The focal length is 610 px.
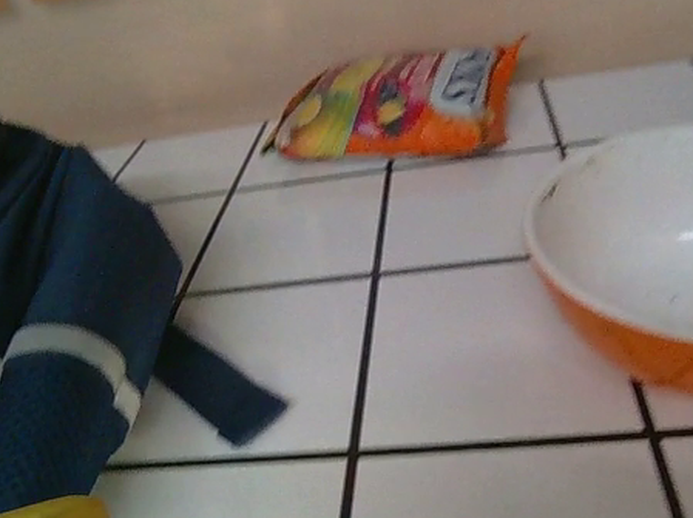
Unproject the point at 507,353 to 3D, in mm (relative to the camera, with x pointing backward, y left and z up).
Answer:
(-230, -62, -37)

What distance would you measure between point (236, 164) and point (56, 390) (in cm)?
24.9

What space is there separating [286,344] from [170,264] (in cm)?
6.2

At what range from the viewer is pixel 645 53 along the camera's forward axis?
0.432 metres

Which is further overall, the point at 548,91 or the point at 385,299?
the point at 548,91

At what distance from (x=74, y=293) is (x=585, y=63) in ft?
1.256

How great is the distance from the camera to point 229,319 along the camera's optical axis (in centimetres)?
28.7

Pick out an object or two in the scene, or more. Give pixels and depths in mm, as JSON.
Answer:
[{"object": "snack packet", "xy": [395, 105], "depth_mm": 365}]

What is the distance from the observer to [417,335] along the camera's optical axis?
24.9 centimetres

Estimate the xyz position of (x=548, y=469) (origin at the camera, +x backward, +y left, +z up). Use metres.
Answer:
(-0.186, -0.065, -0.067)

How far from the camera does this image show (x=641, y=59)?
1.425 ft

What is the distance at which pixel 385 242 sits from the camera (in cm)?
30.8

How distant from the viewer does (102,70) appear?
497 mm

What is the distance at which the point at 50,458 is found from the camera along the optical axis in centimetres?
18.1

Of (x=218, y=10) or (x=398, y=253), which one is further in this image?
(x=218, y=10)

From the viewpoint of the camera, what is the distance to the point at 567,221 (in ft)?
0.728

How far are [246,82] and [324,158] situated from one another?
0.142 meters

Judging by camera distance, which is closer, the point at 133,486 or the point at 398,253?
the point at 133,486
